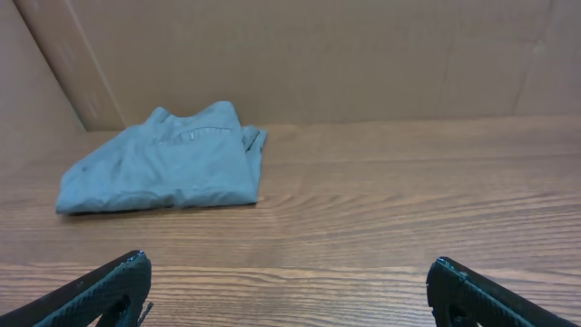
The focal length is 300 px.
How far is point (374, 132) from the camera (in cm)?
55.3
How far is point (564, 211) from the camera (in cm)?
34.1
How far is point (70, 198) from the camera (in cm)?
37.4
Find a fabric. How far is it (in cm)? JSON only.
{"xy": [180, 162], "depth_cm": 43.9}
